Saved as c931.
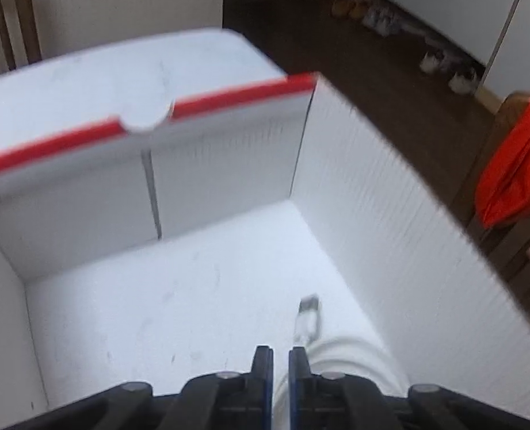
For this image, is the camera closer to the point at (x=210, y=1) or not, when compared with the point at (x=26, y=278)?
no
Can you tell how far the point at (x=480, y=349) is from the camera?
~6.3 inches
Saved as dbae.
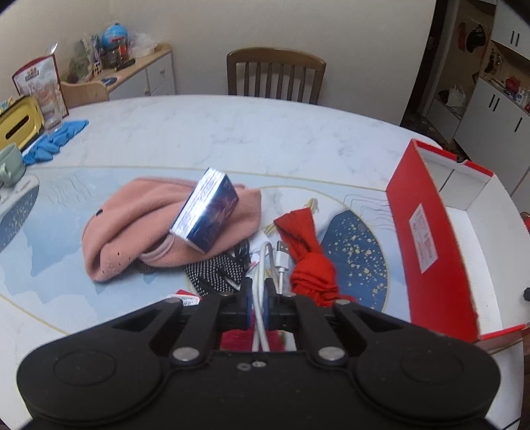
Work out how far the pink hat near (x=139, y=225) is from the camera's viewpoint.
~9.8 inches
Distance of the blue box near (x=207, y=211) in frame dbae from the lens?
~8.8 inches
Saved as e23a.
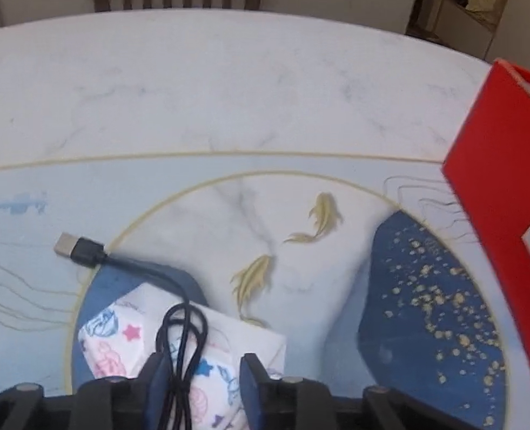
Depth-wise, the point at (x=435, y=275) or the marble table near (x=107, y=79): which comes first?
the point at (x=435, y=275)
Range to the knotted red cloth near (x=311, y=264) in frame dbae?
~9.0 inches
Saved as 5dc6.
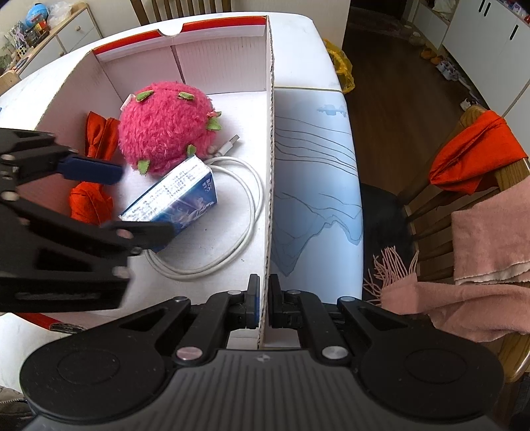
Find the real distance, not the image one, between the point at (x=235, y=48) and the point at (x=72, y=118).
~7.4 inches
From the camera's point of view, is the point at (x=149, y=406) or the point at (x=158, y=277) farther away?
the point at (x=158, y=277)
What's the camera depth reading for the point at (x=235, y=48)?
~8.5 inches
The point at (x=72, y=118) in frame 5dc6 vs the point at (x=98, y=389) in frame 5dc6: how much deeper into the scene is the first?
~5.4 inches
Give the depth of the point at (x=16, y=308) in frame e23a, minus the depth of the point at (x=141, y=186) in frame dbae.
-4.6 inches
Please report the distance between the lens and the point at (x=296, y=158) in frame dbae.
~15.8 inches
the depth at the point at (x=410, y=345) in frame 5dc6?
~2.2 inches
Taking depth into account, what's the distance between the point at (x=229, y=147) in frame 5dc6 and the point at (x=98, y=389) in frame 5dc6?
~9.3 inches
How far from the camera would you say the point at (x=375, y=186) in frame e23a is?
~11.0 inches
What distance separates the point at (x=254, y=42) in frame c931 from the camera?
~76.9 inches
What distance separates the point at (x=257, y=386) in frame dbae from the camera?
~1.9 inches
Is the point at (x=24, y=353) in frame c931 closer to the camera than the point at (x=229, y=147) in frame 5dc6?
yes
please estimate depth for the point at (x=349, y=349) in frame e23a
~7.6 inches
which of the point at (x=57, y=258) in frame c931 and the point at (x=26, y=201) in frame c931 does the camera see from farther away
the point at (x=57, y=258) in frame c931
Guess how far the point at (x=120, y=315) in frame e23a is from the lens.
~7.3 inches
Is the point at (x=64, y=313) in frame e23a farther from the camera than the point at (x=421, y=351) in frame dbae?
yes
